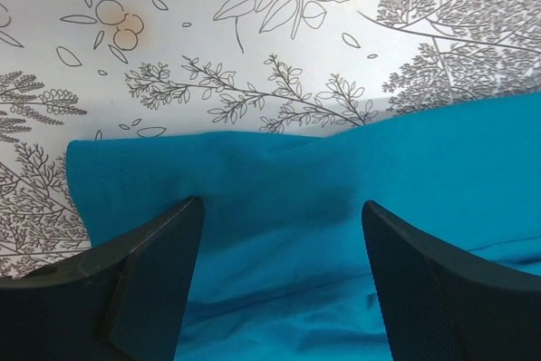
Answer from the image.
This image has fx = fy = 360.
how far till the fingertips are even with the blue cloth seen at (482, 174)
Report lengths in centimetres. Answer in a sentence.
The gripper's remaining advance to be level with the blue cloth seen at (482, 174) is 2.2 centimetres.

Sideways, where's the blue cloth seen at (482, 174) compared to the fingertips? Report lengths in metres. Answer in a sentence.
In the left-right direction, the blue cloth seen at (482, 174) is displaced from the claw by 0.096 metres right.

